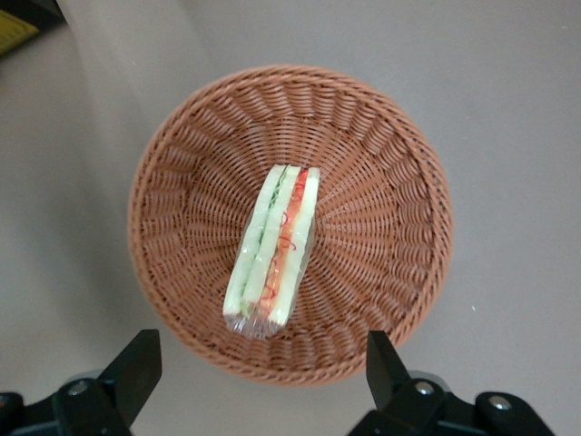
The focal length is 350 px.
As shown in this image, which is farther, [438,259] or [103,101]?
[103,101]

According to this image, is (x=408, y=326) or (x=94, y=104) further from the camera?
(x=94, y=104)

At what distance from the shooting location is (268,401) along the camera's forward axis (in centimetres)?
40.3

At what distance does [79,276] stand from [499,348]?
0.469 m

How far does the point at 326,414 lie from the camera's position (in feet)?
1.309

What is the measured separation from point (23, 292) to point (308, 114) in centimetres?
38.4

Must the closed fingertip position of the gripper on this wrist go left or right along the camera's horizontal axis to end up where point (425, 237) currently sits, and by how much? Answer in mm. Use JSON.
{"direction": "right", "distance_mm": 130}

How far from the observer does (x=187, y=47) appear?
351mm

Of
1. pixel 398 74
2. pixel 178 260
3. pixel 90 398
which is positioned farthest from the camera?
pixel 178 260

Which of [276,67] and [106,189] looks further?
[106,189]

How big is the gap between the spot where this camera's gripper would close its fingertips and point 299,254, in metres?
0.118

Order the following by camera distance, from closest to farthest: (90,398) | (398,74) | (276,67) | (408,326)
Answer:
(90,398) < (276,67) < (408,326) < (398,74)

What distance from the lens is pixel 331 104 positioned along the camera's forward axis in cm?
31.4

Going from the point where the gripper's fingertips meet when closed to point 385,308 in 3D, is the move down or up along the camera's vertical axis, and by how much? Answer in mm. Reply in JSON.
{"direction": "down", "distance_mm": 30}

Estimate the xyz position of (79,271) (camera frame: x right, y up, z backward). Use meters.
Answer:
(-0.243, -0.055, -0.398)

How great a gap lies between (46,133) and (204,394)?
1.113 feet

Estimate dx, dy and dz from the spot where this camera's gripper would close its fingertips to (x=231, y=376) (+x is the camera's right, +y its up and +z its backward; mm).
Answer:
(-59, -123, -238)

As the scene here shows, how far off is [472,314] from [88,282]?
424 mm

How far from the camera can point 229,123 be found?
1.109 feet

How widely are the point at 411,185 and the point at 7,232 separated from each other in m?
0.441

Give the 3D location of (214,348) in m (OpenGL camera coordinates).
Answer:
(-0.077, -0.124, -0.347)

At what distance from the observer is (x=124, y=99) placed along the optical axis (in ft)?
1.196

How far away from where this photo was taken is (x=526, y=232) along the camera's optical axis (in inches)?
13.79

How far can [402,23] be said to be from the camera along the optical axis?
33.1 cm

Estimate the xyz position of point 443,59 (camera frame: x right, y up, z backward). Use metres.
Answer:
(0.143, 0.155, -0.333)

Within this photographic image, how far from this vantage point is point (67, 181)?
15.09 inches

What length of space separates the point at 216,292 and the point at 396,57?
0.298m
